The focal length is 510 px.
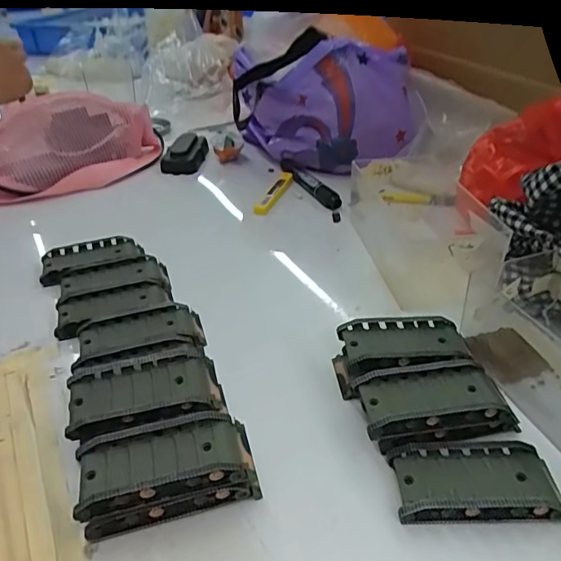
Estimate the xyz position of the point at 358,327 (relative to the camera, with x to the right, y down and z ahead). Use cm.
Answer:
(5.9, 3.5, 38.5)

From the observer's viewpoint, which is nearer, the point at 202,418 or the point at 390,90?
the point at 202,418

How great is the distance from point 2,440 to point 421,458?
0.878ft

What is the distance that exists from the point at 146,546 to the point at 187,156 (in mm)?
537

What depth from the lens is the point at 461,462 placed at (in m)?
0.31

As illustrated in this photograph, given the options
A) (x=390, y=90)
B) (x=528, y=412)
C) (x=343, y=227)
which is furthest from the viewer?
(x=390, y=90)

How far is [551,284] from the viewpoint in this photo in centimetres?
41.3

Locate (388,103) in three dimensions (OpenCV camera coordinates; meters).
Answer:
(0.140, -0.228, 0.660)

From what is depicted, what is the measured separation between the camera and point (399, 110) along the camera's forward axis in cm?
66.8

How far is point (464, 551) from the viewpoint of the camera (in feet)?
0.92

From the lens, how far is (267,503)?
307 mm

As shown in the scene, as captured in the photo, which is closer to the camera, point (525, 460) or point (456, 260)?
point (525, 460)

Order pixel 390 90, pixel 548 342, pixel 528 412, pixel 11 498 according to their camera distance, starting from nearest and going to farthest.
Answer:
pixel 11 498 → pixel 528 412 → pixel 548 342 → pixel 390 90

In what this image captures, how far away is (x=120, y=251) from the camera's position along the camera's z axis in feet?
1.67

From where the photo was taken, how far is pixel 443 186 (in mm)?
625

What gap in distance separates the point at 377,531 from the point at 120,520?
145 millimetres

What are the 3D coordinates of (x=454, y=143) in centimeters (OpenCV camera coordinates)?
(20.6, -16.2, 60.4)

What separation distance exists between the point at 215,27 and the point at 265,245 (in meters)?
0.69

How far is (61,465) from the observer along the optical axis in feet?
1.08

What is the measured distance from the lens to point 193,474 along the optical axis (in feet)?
0.92

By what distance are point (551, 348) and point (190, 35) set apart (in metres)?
0.91

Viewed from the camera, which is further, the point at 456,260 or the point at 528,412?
the point at 456,260

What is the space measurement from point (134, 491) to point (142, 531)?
0.110 feet
